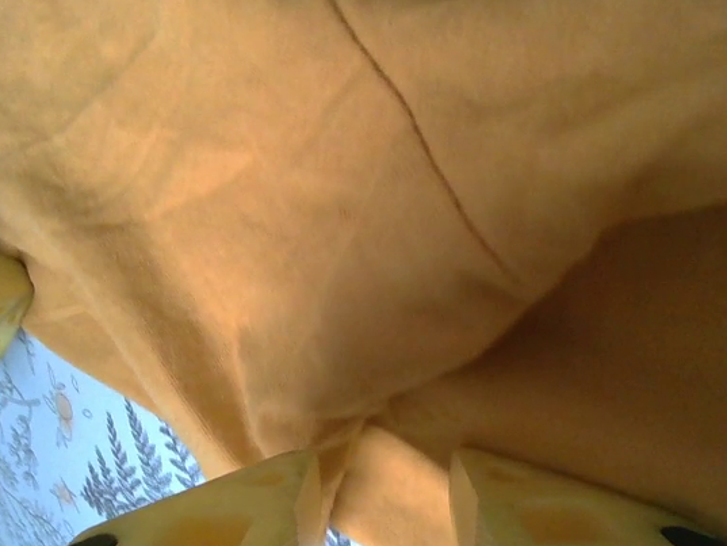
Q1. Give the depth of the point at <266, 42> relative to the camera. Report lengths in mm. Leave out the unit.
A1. 89

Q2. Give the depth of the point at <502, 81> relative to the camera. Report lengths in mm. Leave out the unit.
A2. 68

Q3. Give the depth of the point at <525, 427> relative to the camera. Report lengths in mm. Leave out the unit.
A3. 84

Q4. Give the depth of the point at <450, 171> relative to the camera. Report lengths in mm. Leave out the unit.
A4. 74

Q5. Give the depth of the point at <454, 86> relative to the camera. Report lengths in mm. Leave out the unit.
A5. 72

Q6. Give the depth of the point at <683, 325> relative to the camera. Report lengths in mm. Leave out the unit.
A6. 70

